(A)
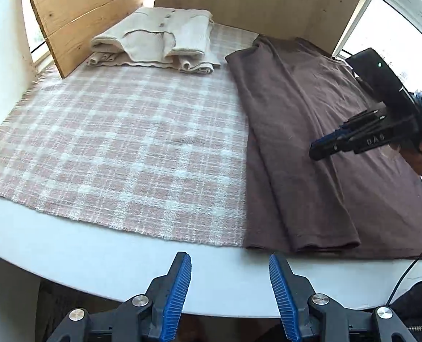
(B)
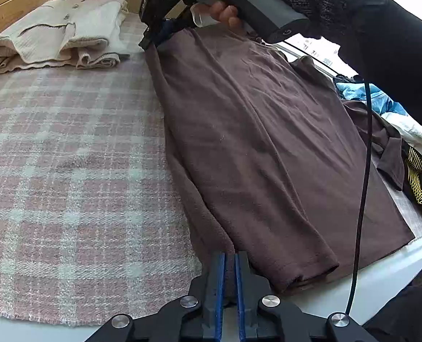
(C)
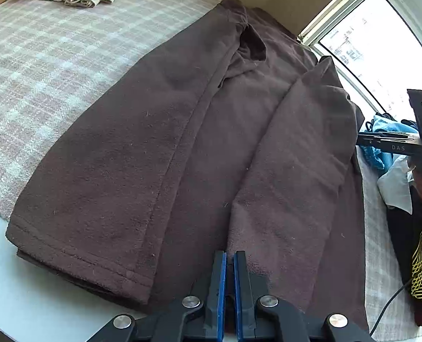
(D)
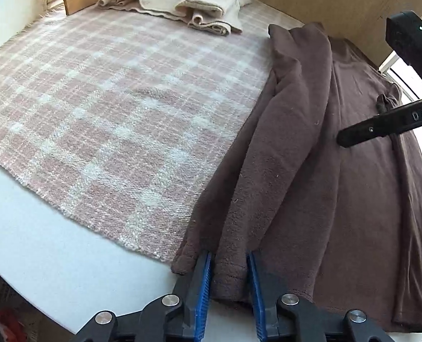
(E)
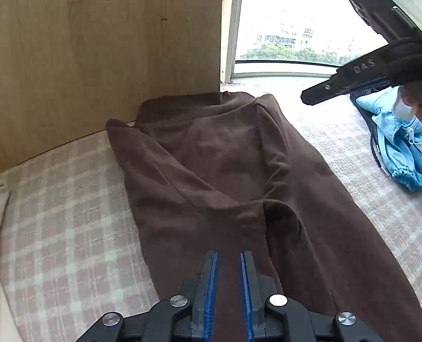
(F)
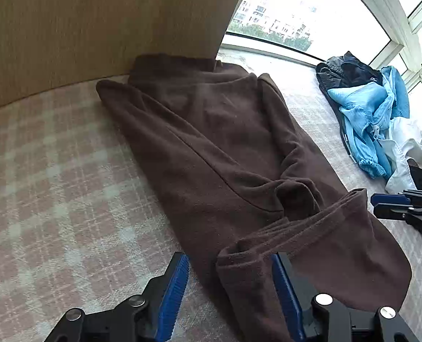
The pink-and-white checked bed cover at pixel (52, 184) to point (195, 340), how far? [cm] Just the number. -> 17.9
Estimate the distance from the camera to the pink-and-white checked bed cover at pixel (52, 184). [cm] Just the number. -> 16.6
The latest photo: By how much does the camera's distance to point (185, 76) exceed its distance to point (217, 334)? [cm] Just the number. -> 14.3
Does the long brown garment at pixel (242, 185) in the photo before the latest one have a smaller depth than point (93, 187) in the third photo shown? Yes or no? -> no
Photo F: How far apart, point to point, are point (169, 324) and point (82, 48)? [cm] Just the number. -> 27.7
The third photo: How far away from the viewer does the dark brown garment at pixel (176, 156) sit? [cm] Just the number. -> 16.6
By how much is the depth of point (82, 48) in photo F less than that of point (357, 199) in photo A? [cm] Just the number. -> 6.1
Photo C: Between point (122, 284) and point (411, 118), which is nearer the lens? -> point (122, 284)
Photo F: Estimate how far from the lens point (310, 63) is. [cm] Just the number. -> 57.7
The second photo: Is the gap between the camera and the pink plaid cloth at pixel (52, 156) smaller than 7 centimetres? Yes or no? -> no
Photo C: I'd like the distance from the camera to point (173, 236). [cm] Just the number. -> 14.2
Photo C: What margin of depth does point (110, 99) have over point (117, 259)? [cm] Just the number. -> 4.5
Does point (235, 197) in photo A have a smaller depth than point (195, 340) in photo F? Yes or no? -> no
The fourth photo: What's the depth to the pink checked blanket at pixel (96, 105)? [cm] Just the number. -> 16.6
